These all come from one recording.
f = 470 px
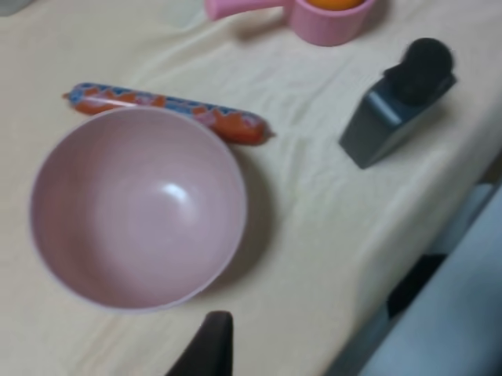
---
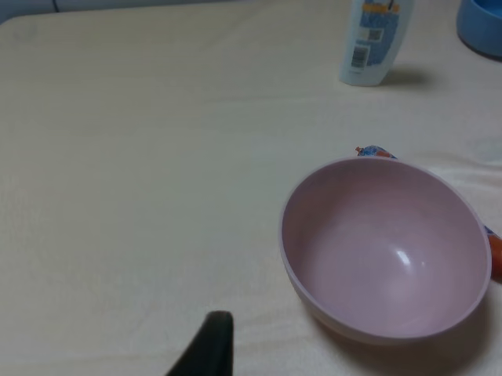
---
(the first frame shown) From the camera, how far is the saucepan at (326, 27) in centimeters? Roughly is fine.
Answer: 42 centimeters
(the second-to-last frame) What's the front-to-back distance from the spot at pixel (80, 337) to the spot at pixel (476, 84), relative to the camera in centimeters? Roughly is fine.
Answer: 7 centimeters
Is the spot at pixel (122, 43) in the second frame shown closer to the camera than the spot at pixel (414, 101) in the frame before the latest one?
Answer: No
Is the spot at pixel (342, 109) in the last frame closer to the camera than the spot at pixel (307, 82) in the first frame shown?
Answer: No
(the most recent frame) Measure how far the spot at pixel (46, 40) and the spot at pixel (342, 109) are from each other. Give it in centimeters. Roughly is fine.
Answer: 37 centimeters
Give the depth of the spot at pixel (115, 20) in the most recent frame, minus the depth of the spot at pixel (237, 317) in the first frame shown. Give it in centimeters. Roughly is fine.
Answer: 23 centimeters
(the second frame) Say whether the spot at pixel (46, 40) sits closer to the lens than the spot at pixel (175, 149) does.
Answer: No
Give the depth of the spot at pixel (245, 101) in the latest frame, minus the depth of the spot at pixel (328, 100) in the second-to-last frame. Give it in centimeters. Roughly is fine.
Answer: 9 centimeters
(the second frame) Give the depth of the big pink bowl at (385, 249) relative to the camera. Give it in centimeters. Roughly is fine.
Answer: 40 centimeters
